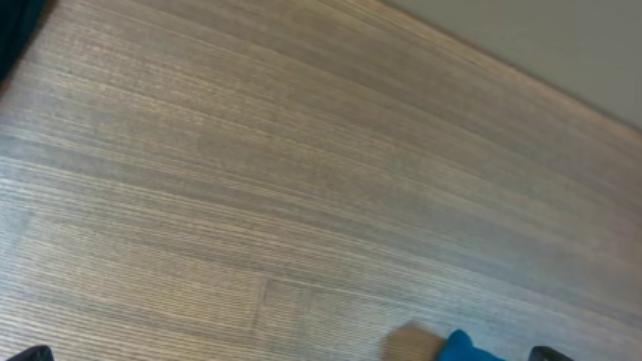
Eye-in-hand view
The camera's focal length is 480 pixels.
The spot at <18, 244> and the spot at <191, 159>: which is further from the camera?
The spot at <191, 159>.
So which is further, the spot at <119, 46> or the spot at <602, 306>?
The spot at <602, 306>.
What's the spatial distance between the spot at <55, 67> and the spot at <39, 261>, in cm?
13.5 centimeters.
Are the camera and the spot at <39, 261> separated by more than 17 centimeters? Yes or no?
Yes.
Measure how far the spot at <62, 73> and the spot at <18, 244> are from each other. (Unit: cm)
12.2 centimeters.
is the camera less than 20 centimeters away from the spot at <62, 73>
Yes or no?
No.
